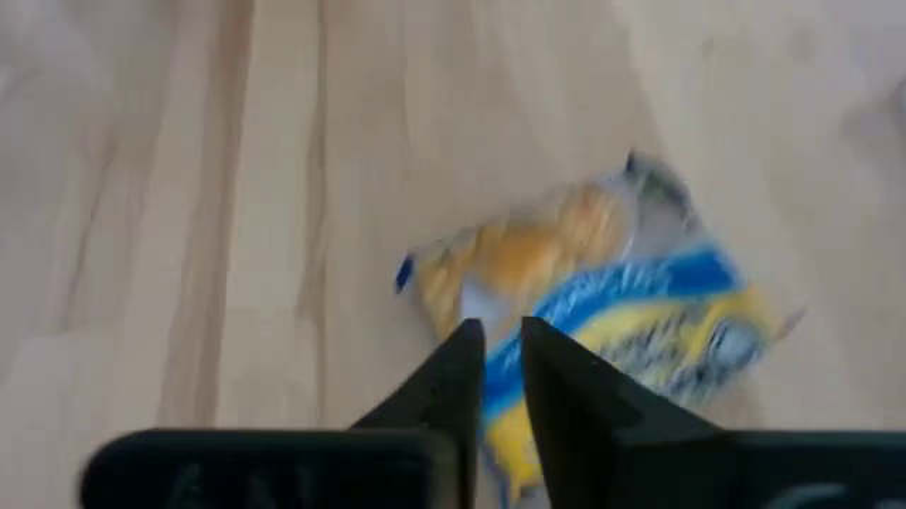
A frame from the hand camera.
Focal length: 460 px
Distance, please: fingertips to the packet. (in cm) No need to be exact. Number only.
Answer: 10
